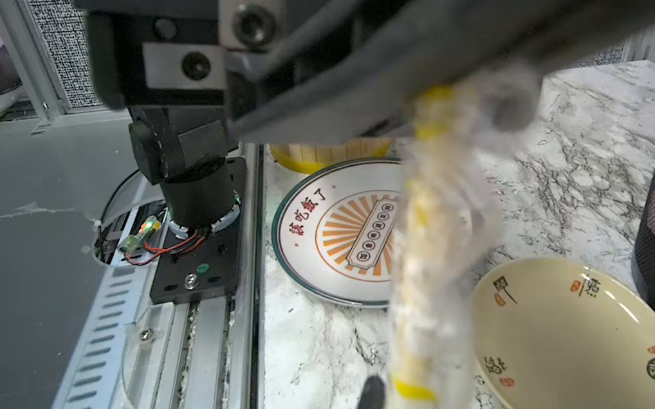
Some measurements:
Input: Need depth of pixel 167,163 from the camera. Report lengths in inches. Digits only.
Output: 16.0
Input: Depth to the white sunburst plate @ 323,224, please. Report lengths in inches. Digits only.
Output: 18.4
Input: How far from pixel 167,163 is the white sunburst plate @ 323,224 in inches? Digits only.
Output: 6.2
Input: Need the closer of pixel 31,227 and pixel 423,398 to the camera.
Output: pixel 423,398
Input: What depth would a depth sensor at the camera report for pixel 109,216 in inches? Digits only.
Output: 20.5
